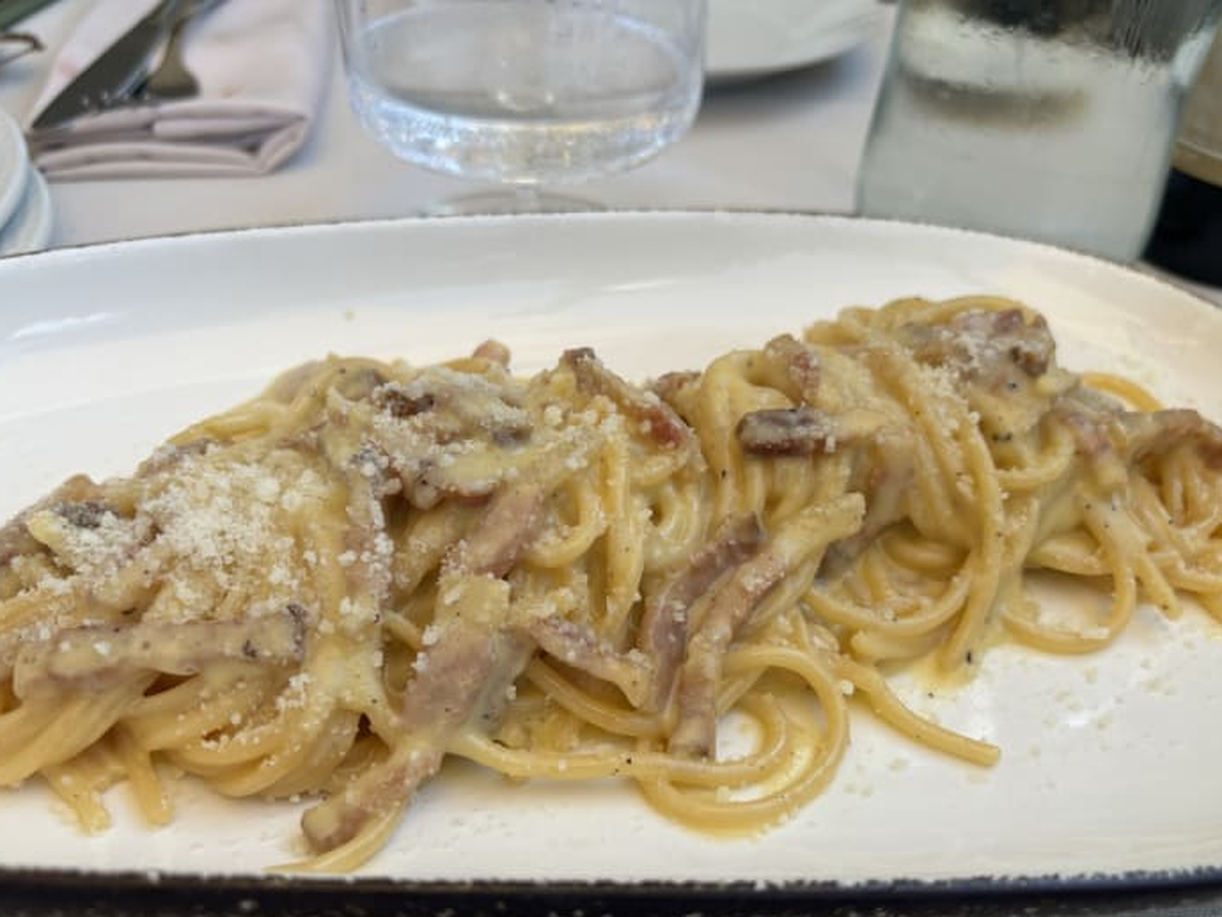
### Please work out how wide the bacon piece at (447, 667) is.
Best guess: 1.5 centimeters.

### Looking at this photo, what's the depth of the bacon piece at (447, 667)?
Roughly 28.6 centimeters.

